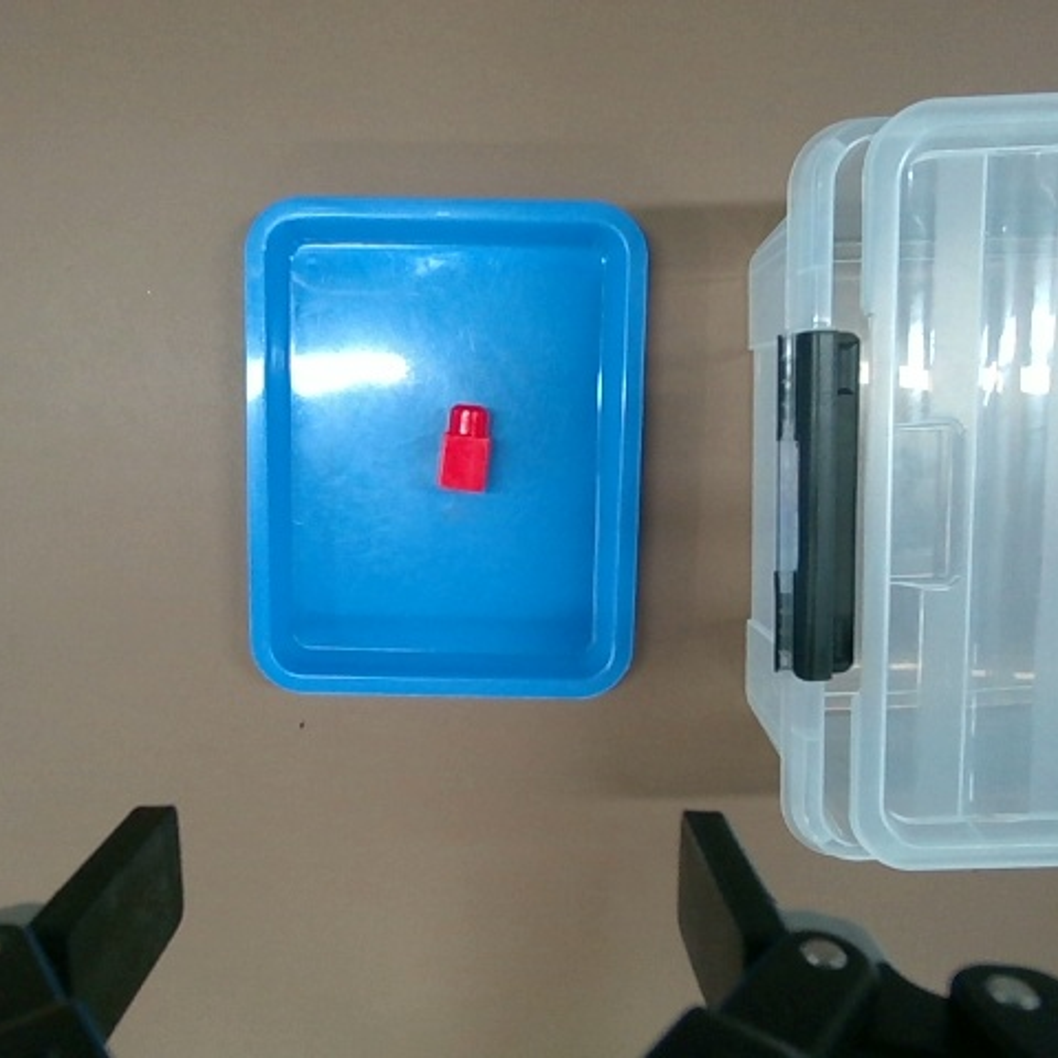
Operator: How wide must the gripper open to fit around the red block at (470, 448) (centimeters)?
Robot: about 3.5 centimeters
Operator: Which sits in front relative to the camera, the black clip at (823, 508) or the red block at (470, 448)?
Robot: the black clip
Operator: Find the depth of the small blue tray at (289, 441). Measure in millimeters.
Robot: about 597 millimeters
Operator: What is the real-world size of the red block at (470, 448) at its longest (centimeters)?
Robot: about 5.8 centimeters
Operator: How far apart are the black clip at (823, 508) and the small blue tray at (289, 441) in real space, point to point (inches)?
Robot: about 13.9 inches
